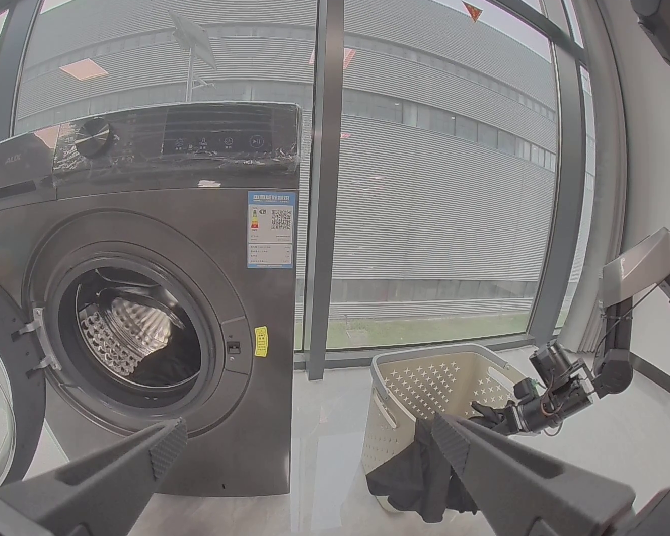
What is the depth value of the point at [521, 274]? [inches] Reply in plain English.

Maybe 55.4 inches.

For this image, is the camera closer to the point at [244, 313] or not, when compared with the point at [301, 328]?

Yes.

Estimate the distance from the camera to the point at [241, 354]. [inches] Reply in plain English.

Roughly 15.7 inches from the viewpoint.

depth of the point at [269, 438]
[inches] Reply in plain English.

The depth is 17.6 inches.

Tell which is farther away: the point at [394, 377] or the point at [129, 127]. Reply in plain English.

Probably the point at [394, 377].

